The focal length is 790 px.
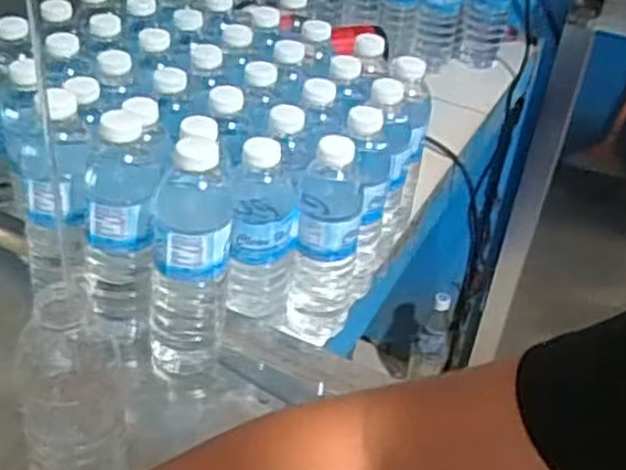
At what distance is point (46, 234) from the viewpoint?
2.112 ft

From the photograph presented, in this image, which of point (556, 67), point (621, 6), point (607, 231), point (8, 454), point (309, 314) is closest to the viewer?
point (8, 454)

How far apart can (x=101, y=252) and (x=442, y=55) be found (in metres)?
0.775

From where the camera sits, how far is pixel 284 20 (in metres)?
0.883

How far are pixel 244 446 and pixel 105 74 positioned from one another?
477mm

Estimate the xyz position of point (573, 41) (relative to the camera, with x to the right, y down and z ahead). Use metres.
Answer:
(0.426, -0.316, 1.283)

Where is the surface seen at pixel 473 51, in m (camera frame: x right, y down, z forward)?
(0.256, -0.293, 1.254)

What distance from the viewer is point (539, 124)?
4.809ft

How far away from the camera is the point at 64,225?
2.091 ft

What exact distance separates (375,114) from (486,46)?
0.635 m

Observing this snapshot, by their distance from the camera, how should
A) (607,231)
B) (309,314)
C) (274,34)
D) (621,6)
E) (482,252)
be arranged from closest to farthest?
1. (309,314)
2. (274,34)
3. (621,6)
4. (482,252)
5. (607,231)

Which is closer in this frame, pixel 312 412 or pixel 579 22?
pixel 312 412

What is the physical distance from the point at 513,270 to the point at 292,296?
1019mm

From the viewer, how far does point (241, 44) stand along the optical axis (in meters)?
0.814

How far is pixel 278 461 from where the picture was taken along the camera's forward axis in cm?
38.7

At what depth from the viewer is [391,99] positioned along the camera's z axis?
29.53 inches

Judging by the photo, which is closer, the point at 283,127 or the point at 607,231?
the point at 283,127

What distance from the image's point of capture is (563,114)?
146.0 cm

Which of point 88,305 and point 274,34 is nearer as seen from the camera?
point 88,305

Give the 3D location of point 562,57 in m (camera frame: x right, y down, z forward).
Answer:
(0.423, -0.300, 1.330)

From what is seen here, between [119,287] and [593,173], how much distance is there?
2.130 meters

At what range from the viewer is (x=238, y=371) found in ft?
2.210

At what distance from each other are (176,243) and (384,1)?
28.63 inches
